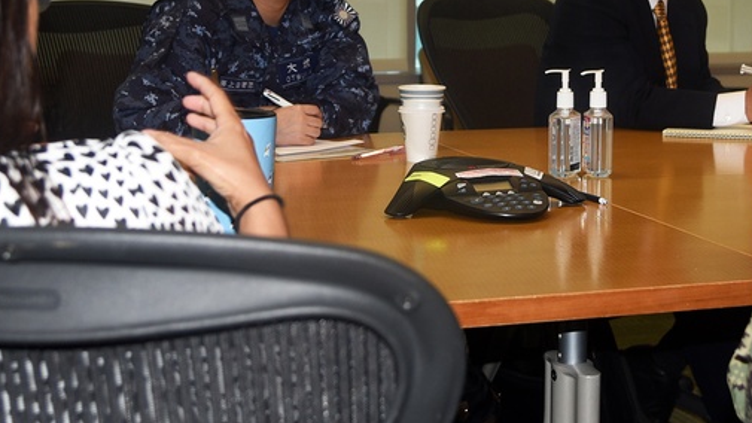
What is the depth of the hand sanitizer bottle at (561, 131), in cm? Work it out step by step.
Edges: (563, 69), (565, 179)
Actual size ≈ 20.6 cm
Size in the image = √((565 − 563)² + (179 − 69)²) = 110 px
Focal length ≈ 1260 px
Depth = focal length × actual size ÷ size in the image = 1260 × 20.6 ÷ 110 = 236.0 cm
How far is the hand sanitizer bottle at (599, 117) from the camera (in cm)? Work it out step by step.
Edges: (598, 69), (596, 179)
Actual size ≈ 20.2 cm
Size in the image = √((598 − 596)² + (179 − 69)²) = 110 px
Depth = focal length × actual size ÷ size in the image = 1260 × 20.2 ÷ 110 = 231.4 cm
